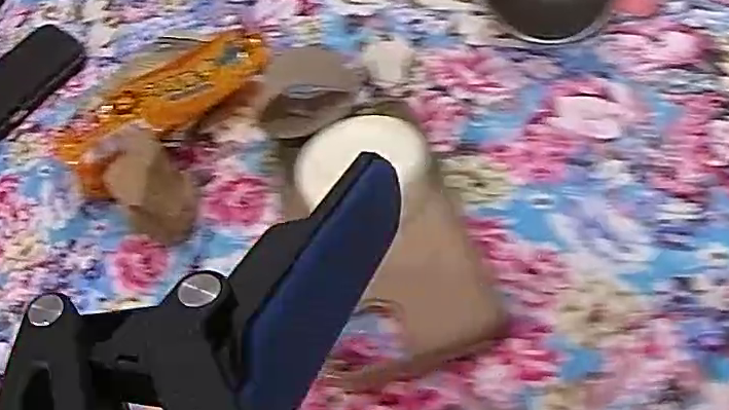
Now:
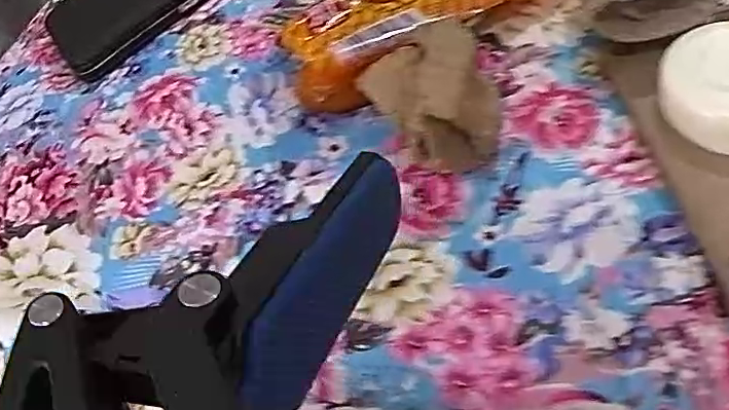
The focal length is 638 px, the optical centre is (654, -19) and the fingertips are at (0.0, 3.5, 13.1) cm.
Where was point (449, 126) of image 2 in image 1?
[146, 213]
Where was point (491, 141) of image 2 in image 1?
[186, 221]
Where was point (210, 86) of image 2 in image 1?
[29, 183]
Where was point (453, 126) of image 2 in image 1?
[148, 213]
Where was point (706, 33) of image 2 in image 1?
[337, 131]
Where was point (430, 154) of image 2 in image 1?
[149, 232]
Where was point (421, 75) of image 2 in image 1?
[123, 174]
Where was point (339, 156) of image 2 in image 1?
[102, 235]
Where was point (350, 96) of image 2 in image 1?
[108, 188]
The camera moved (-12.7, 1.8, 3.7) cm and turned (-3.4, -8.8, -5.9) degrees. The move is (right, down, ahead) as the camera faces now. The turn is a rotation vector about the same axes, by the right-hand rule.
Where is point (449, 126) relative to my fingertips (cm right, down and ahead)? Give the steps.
Same point in image 1: (146, 213)
Lens distortion: too large to triangulate
Depth by eye ≈ 19.2 cm
Right of the camera ≈ -6.5 cm
Down from the camera ≈ 4.6 cm
Offset = (right, down, depth) − fingertips = (-6.5, 4.6, 19.2) − (0.0, 3.5, 13.1) = (-6.5, 1.1, 6.1) cm
Between the fingers? no
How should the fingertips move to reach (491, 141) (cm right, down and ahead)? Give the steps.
Same point in image 1: (186, 221)
Lens distortion: too large to triangulate
Depth by eye ≈ 20.7 cm
Right of the camera ≈ -5.5 cm
Down from the camera ≈ 5.4 cm
Offset = (right, down, depth) − fingertips = (-5.5, 5.4, 20.7) − (0.0, 3.5, 13.1) = (-5.5, 1.9, 7.6) cm
Between the fingers? no
